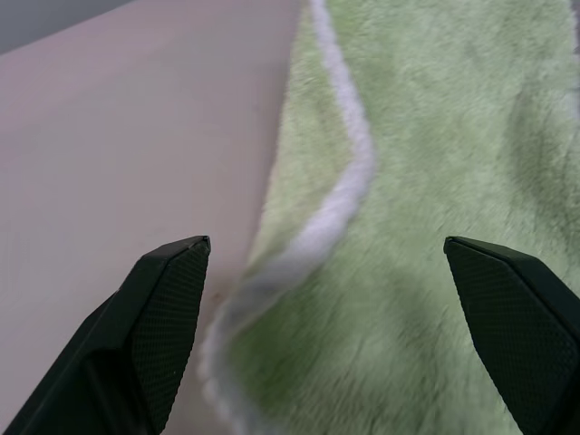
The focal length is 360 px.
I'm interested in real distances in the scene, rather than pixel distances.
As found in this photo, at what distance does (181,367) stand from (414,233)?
0.103 metres

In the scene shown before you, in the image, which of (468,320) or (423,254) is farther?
(423,254)

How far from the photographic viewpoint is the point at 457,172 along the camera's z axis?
165mm

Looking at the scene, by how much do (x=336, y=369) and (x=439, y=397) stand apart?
0.032 metres

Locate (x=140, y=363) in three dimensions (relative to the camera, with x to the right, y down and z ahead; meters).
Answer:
(-0.026, 0.025, 0.062)

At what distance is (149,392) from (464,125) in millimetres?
177

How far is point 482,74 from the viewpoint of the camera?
18.8 cm

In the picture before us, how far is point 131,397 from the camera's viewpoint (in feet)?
0.203

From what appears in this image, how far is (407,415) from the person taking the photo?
0.348ft

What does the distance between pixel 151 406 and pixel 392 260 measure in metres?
0.098

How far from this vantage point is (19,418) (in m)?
0.053

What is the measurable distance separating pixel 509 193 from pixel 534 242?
0.025 meters

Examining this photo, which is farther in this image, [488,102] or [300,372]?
[488,102]

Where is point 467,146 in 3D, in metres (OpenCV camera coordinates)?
(0.085, -0.035, 0.172)

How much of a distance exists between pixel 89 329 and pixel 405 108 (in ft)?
0.530

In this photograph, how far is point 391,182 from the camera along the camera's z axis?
0.519 feet

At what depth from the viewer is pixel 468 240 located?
9.7 cm

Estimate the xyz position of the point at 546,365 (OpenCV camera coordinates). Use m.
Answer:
(0.046, 0.026, 0.063)

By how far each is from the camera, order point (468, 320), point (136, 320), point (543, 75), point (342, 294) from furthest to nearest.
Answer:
point (543, 75) > point (342, 294) > point (468, 320) > point (136, 320)

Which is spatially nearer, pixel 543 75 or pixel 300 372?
pixel 300 372

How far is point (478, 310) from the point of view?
8.7 centimetres

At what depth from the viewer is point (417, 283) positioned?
0.428 ft

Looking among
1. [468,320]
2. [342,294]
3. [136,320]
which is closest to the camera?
[136,320]
